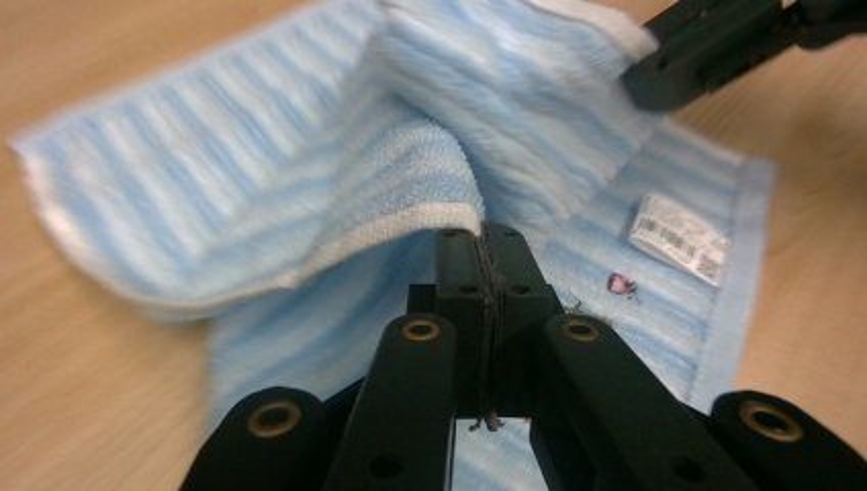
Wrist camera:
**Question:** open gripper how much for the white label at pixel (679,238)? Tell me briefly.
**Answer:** Something like 4.0 cm.

